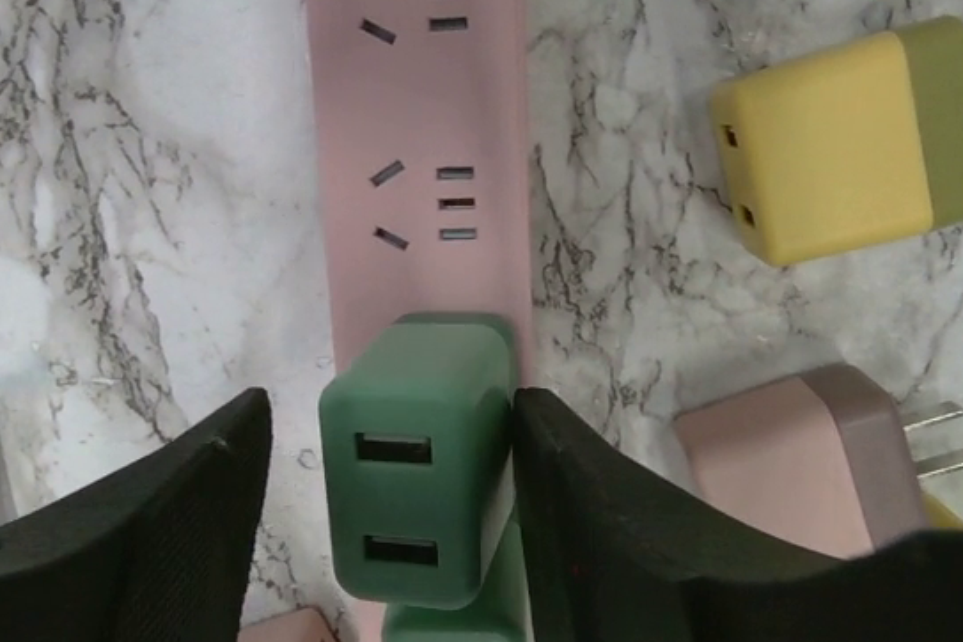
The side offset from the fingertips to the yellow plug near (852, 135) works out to 9 cm to the right.
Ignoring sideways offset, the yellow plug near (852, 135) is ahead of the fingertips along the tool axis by 4 cm.
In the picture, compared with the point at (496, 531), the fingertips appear higher.
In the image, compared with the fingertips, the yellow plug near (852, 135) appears higher.
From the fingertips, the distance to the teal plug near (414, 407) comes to 3 cm.
